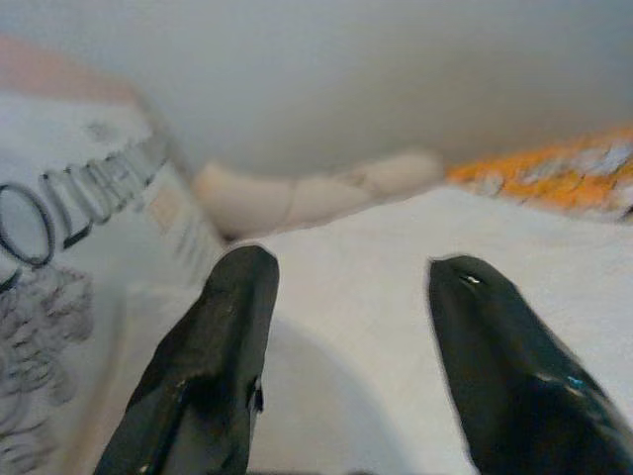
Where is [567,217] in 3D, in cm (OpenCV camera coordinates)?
(50.1, -4.4, 82.4)

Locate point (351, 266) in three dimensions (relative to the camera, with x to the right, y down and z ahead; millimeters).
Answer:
(58, 55, 792)

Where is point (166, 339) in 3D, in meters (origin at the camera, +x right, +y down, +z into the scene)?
(-0.027, 0.018, 0.071)

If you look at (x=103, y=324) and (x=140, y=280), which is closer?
(x=103, y=324)

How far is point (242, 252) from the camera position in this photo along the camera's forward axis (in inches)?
3.78

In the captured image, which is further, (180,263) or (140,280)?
(180,263)

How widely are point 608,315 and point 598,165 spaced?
2.357 feet

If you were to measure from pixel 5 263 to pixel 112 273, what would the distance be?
0.310 feet

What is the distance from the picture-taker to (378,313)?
2.048 feet

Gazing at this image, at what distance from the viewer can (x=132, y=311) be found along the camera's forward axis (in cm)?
30.8

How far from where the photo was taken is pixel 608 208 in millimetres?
806

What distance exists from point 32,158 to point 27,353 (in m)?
0.172

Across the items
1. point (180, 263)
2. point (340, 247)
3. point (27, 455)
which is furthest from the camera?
point (340, 247)

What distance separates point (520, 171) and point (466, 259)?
1207 mm

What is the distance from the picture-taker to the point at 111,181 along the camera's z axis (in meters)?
0.430

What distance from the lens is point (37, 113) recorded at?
371mm

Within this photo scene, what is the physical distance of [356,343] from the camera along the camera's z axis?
1.829 ft

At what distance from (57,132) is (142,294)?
0.188 meters

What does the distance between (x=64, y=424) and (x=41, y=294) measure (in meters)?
0.075

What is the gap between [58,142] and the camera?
36.8cm

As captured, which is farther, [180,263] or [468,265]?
[180,263]

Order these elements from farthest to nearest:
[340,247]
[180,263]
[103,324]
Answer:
[340,247] → [180,263] → [103,324]

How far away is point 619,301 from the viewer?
0.544m
